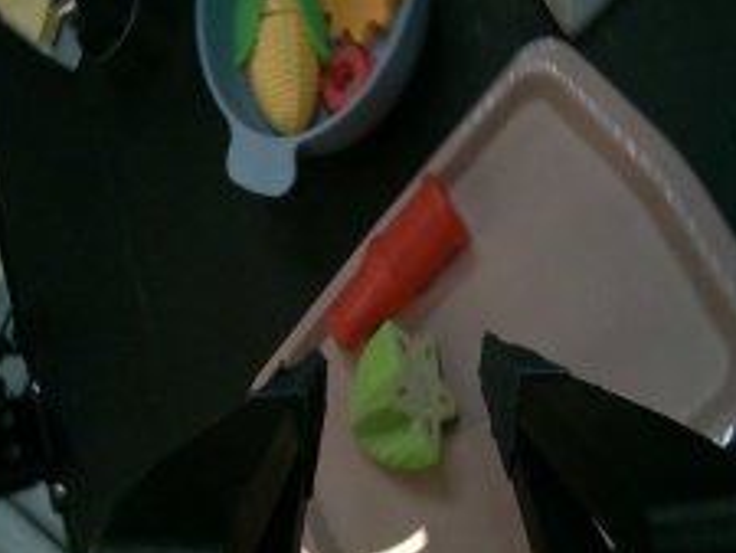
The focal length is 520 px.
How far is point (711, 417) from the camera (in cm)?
20.2
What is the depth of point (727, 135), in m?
0.211
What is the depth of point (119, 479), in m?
0.303
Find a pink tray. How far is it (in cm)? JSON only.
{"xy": [596, 247], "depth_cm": 22.4}
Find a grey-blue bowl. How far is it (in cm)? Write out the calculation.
Location: (260, 161)
Endpoints: (197, 42), (420, 42)
Span in the image = 420 - 197 = 223 px
Actual span: about 10.7 cm
Depth = focal length * actual span / span in the image = 520 * 10.7 / 223 = 25.0 cm
